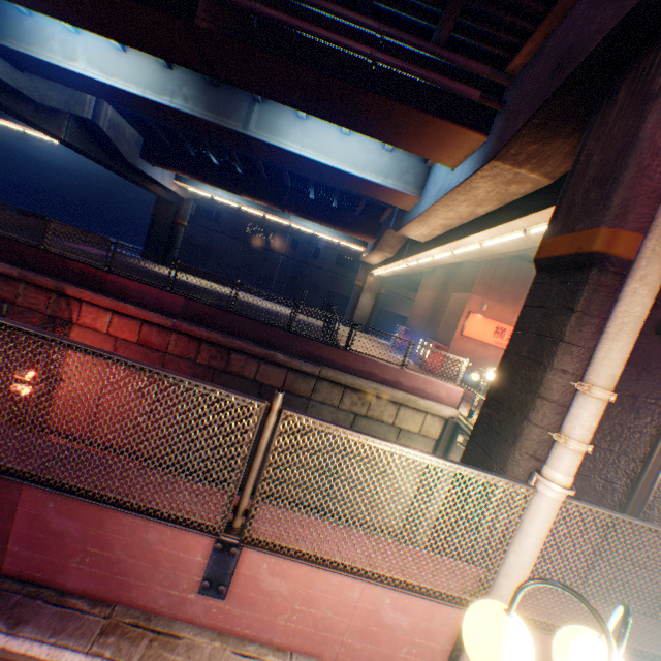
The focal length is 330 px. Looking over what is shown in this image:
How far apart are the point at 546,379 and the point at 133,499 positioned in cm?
488

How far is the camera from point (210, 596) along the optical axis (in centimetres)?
291

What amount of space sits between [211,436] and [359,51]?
44.5 feet

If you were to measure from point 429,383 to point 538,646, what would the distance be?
11.0 meters

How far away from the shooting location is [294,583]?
291 cm

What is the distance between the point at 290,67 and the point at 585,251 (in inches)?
294

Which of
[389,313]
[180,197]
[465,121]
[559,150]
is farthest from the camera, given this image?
[389,313]

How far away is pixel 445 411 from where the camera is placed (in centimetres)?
1363

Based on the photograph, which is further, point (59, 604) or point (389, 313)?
point (389, 313)

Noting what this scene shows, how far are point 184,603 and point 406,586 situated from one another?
6.39 ft

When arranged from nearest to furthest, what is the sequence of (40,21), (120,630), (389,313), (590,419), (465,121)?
1. (590,419)
2. (120,630)
3. (465,121)
4. (40,21)
5. (389,313)

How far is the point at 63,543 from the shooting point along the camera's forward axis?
111 inches

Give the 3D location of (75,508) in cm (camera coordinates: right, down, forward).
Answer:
(-214, 150, 278)

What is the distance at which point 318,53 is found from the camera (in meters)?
7.52

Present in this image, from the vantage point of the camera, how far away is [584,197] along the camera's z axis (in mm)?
4680

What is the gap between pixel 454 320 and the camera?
73.0 feet

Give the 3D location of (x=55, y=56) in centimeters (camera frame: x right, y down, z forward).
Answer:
(-1021, -1018, 1227)

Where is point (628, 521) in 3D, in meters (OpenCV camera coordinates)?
(2.46, 1.57, 2.73)

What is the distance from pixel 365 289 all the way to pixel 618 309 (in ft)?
106

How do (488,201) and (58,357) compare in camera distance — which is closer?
(488,201)

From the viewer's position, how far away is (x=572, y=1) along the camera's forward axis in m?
5.67

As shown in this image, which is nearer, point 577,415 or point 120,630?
point 577,415

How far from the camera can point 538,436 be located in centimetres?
445
